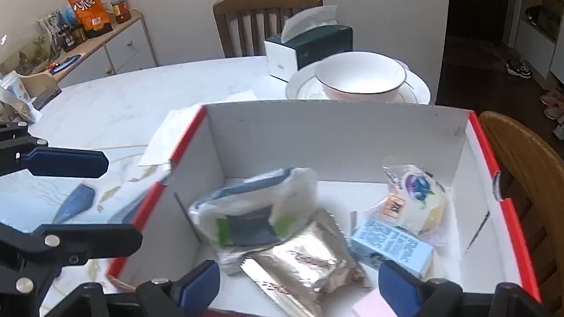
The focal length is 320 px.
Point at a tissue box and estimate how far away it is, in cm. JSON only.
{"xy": [318, 43], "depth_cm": 51.3}
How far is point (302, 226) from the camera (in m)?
0.28
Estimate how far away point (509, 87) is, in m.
1.92
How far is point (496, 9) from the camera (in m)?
2.16
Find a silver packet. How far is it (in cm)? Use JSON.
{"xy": [299, 270], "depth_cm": 25.3}
